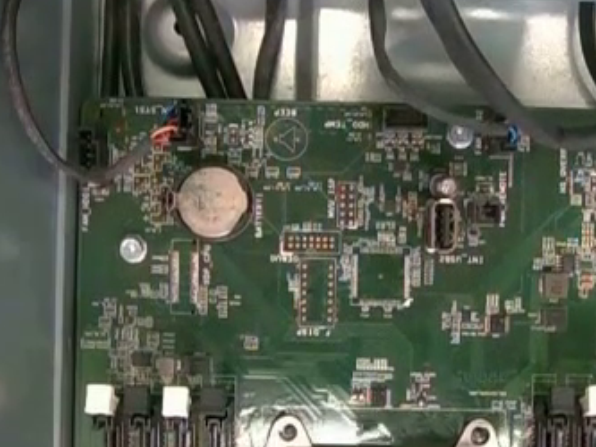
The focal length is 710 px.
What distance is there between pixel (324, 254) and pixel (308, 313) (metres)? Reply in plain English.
The vector from pixel (324, 254) to pixel (308, 313) has a length of 0.018 m.
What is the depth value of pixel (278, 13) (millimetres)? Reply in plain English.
The z-distance from the camera to pixel (278, 13) is 221 mm.
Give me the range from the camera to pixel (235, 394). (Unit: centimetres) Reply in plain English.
The distance between the lens and pixel (235, 394) is 20.9 cm.
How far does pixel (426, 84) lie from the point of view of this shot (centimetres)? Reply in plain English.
Pixel (426, 84) sits 21.8 cm from the camera.
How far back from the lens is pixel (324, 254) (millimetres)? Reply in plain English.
Pixel (324, 254) is at a depth of 207 mm.
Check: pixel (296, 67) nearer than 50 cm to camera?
yes
